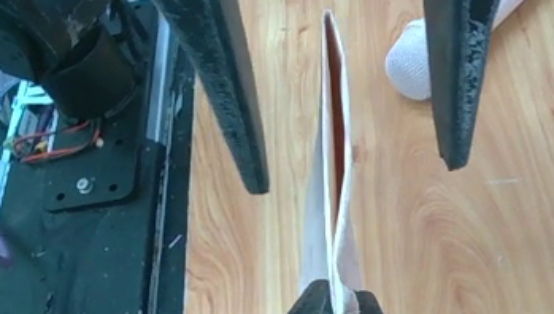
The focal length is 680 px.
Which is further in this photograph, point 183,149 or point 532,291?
point 183,149

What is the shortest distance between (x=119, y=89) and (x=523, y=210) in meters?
0.304

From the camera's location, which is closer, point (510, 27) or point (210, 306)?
point (210, 306)

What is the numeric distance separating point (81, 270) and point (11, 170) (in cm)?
11.7

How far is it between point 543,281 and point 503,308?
1.12 inches

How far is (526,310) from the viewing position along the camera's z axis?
1.207 ft

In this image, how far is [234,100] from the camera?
0.477 feet

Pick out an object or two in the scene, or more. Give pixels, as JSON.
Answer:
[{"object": "sheet", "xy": [335, 159]}]

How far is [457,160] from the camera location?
161 mm

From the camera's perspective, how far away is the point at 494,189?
1.371ft

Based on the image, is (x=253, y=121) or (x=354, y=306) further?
(x=253, y=121)

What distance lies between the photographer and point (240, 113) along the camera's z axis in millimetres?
148

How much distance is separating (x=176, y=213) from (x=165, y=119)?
0.086 m

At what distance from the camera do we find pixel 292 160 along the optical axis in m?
0.477

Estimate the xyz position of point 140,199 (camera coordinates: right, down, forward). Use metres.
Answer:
(-0.093, 0.030, 0.493)

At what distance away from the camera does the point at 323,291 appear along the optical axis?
5.33 inches

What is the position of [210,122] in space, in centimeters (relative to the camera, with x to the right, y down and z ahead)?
(-4.7, -2.4, 51.8)

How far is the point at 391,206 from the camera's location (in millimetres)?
433
